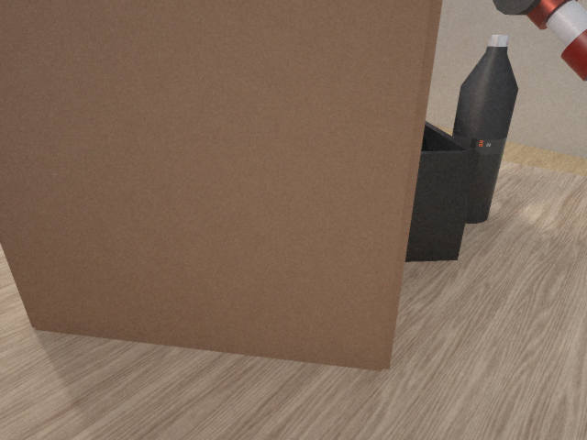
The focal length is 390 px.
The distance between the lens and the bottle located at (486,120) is 64 cm.
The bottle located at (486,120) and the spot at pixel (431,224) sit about 21 cm from each other.
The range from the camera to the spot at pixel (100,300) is 43 cm.
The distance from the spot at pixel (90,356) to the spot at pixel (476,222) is 64 cm.
